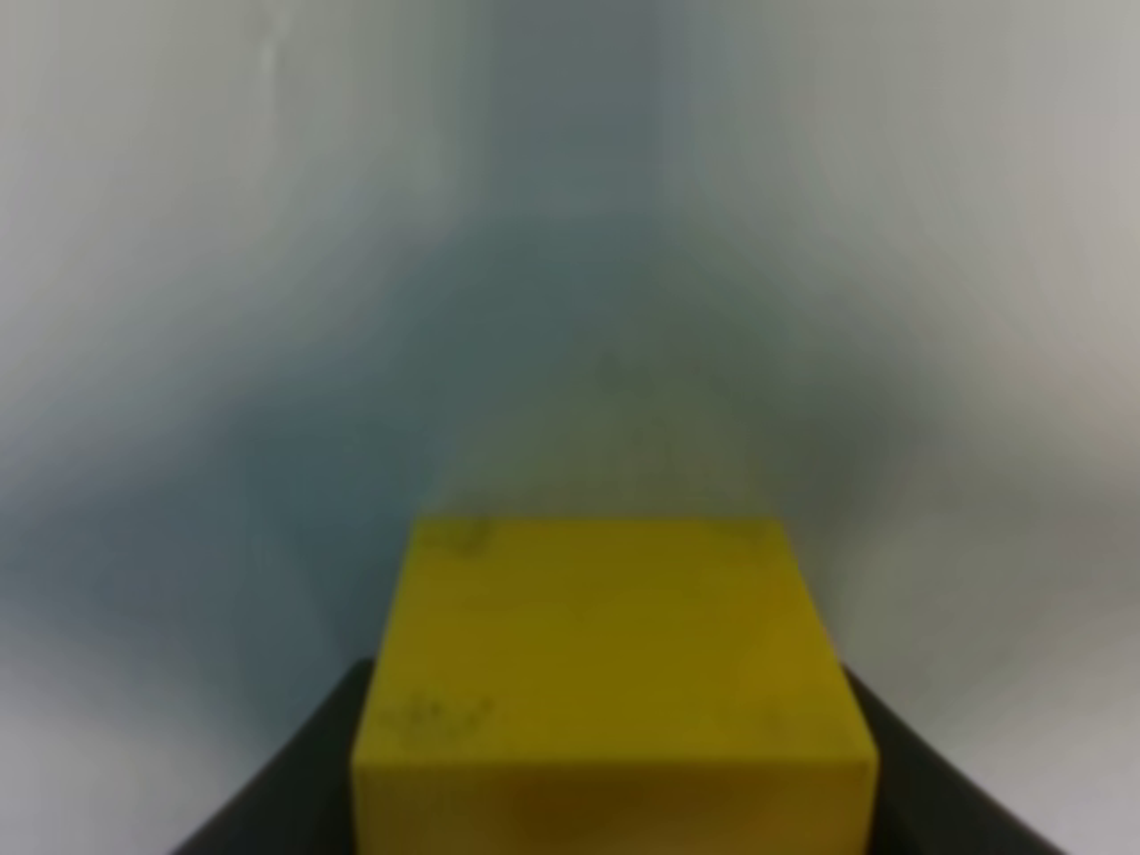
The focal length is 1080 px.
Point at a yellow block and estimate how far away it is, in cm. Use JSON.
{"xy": [599, 686], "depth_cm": 9.9}
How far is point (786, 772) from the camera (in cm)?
9.1
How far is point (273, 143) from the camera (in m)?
0.110
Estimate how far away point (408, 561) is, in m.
0.117
